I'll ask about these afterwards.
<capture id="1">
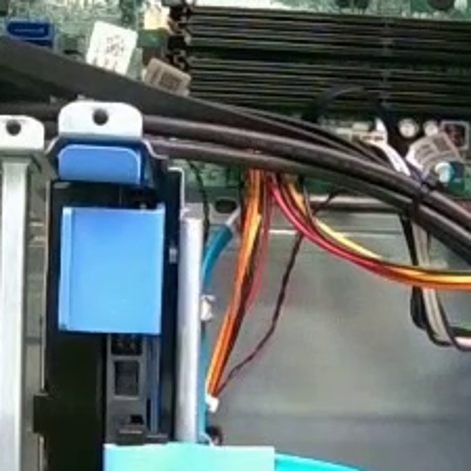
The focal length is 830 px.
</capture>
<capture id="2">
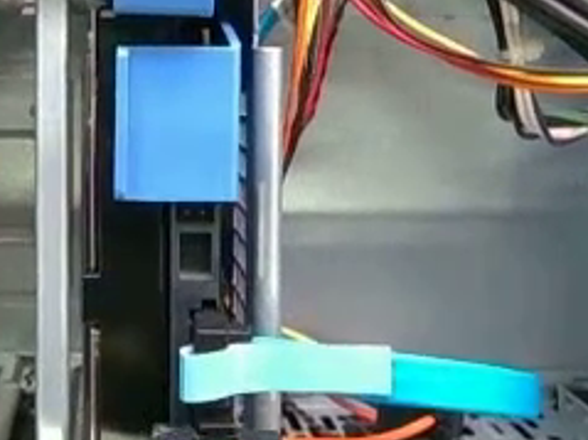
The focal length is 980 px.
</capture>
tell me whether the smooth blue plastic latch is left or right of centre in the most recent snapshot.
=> left
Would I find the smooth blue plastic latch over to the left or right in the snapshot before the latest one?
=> left
